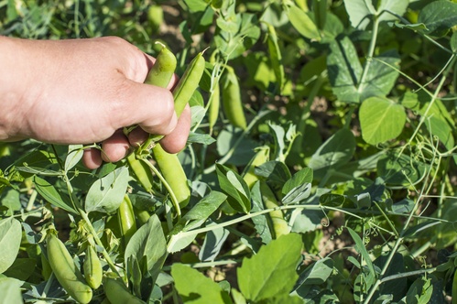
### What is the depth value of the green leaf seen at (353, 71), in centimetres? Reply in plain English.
The distance between the lens and the green leaf seen at (353, 71) is 88cm.

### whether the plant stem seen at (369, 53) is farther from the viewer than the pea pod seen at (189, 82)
Yes

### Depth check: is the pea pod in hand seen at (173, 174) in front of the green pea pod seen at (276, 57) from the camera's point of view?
Yes

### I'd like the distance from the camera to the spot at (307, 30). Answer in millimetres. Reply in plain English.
The range from the camera to the spot at (307, 30) is 890mm.

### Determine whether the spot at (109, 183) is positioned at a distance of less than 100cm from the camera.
Yes

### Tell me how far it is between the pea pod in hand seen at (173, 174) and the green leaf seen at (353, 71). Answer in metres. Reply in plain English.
The direct distance between the pea pod in hand seen at (173, 174) and the green leaf seen at (353, 71) works out to 0.23m.

